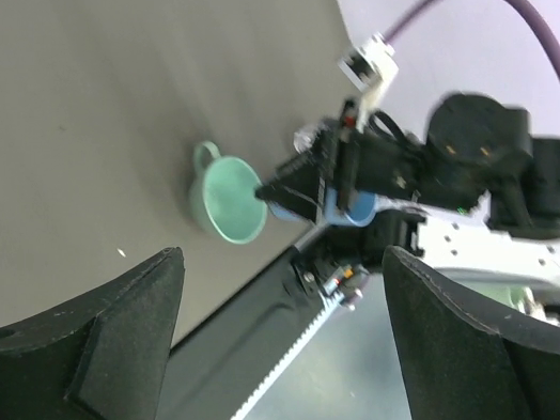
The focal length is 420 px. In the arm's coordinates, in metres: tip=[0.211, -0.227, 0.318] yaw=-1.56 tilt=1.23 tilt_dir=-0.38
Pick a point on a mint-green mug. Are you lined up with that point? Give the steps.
Mint-green mug: at (227, 210)
Where the gripper would land, going straight down: (30, 271)
Error right in the picture: about 0.199 m
Error up in the picture: about 0.075 m
Picture right, in the arm's axes = (cos(yaw), sin(yaw)) = (cos(-1.56), sin(-1.56)) = (0.011, -1.000)
Picture up, in the arm's axes = (-sin(yaw), cos(yaw)) = (1.000, 0.011)
Move = error right * picture right + error up * picture up = 0.199 * (0.011, -1.000) + 0.075 * (1.000, 0.011) = (0.077, -0.198) m
Target = tip + move = (0.211, -0.227) + (0.077, -0.198) = (0.288, -0.425) m
Length of the move = sqrt(0.077^2 + (-0.198)^2) = 0.212 m
Lined up (within 0.02 m)? 0.212 >= 0.02, so no
